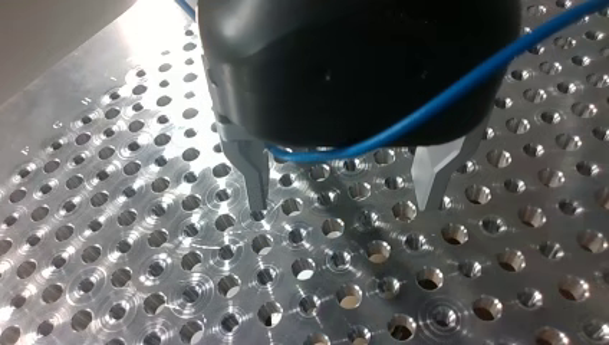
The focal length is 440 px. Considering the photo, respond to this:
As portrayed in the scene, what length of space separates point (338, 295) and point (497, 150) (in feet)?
0.290

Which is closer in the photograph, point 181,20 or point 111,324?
point 111,324

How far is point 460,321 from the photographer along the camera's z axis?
0.142 m

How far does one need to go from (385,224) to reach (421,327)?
0.131 feet

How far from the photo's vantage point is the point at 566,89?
0.192 m

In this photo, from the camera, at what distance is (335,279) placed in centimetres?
15.7

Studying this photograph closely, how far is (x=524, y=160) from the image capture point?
17.4 centimetres

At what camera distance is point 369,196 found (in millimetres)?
175

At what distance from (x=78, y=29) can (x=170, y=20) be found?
0.066 meters

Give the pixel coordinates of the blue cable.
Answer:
[444,101]

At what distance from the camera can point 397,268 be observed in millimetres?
156

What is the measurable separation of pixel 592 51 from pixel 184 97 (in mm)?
200

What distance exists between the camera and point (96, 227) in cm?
18.9

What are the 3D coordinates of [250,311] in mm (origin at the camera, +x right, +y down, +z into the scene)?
(-21, 44, 155)

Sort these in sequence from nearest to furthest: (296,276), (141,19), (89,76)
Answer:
(296,276) → (89,76) → (141,19)

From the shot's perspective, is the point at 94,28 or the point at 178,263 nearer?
the point at 178,263

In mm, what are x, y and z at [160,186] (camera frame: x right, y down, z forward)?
(-67, 0, 198)

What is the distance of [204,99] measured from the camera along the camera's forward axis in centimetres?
22.7
